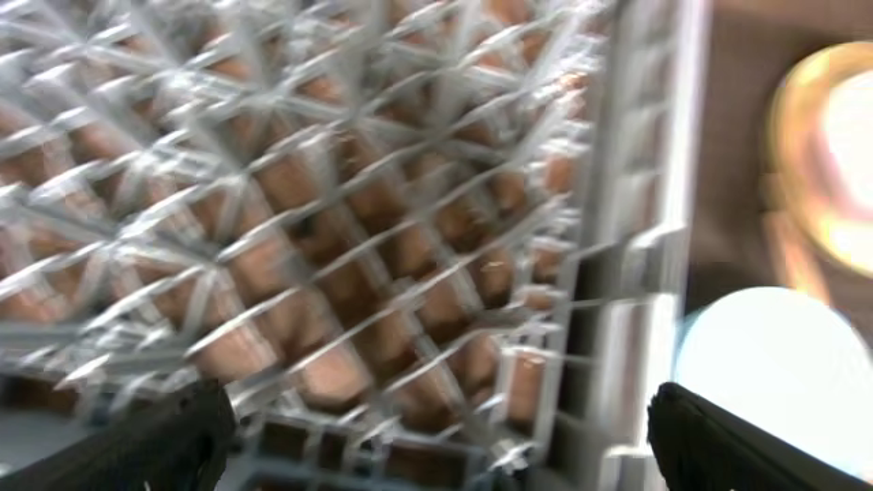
Q: What is the Euclidean distance from the gripper fingertips to the yellow plate at (840, 232) (inches)? Use a full sentence.
A: From the end effector fingertips to the yellow plate at (840, 232) it is 13.8 inches.
Q: Along the gripper's pointing direction, how far is the fingertip plane from the grey dish rack at (622, 273) (inches)? Use a full sentence.
A: Along the tool axis, the grey dish rack at (622, 273) sits beyond the tool tip by 4.7 inches.
Q: How far do the fingertips need to slide left or right to match up with the grey dish rack at (622, 273) (inches)? Use a full sentence.
A: I need to move sideways to line up with the grey dish rack at (622, 273), and the move is 3.6 inches right.
